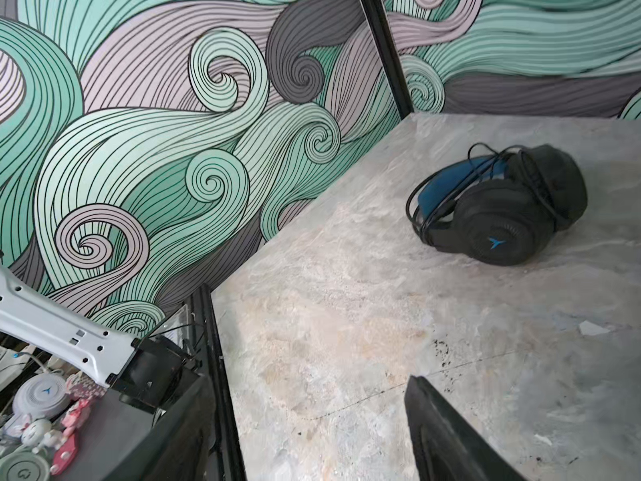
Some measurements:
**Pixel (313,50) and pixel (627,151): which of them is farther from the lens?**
Pixel (313,50)

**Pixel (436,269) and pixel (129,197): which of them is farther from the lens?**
Pixel (129,197)

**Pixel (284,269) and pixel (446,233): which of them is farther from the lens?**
Pixel (284,269)

